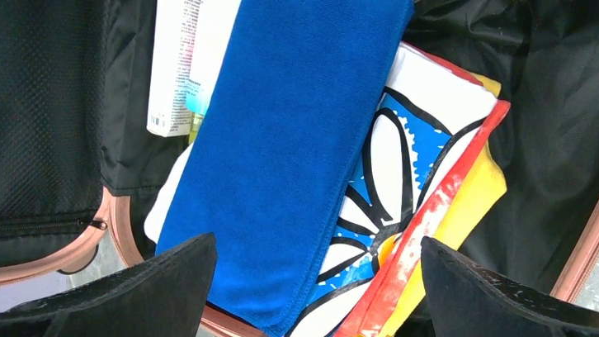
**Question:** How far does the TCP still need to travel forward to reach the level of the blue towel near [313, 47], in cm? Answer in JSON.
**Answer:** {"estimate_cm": 18.3}

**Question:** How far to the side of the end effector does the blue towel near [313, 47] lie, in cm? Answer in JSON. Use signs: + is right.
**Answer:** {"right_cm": -0.9}

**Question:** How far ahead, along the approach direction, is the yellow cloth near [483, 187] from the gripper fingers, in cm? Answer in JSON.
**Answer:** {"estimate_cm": 11.2}

